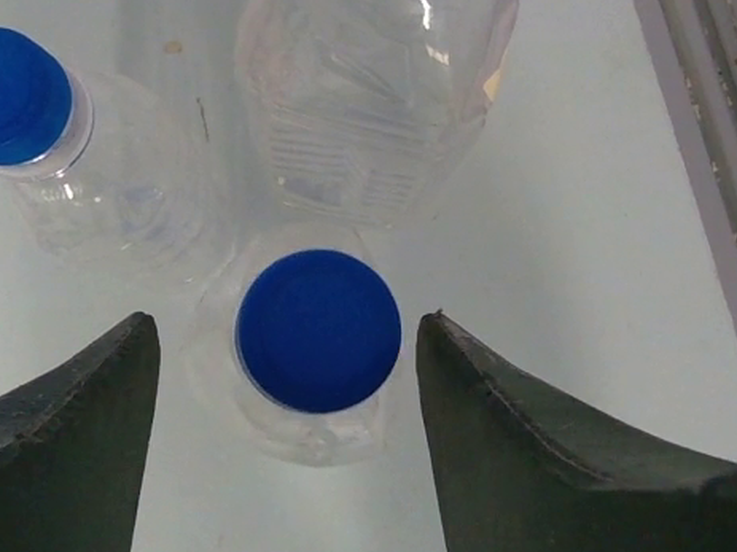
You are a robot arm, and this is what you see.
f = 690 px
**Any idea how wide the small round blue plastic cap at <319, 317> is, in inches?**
approx. 1.1 inches

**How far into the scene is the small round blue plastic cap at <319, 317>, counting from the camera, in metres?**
approx. 0.122 metres

